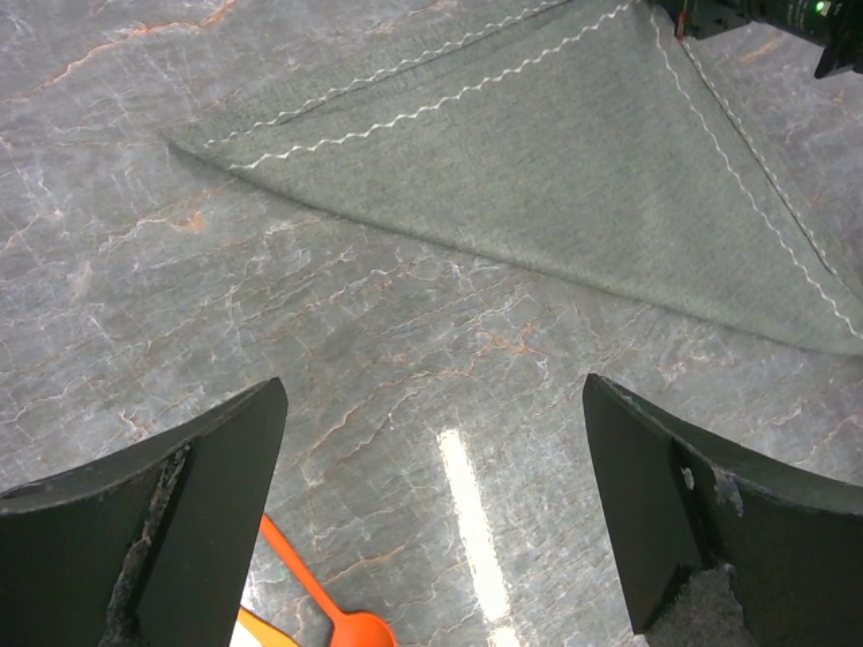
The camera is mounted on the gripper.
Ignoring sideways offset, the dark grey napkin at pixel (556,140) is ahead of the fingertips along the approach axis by 33.7 centimetres.
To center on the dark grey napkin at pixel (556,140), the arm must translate right.
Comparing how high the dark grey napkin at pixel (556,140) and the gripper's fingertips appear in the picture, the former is higher.
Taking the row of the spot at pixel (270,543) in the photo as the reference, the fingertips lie above it.
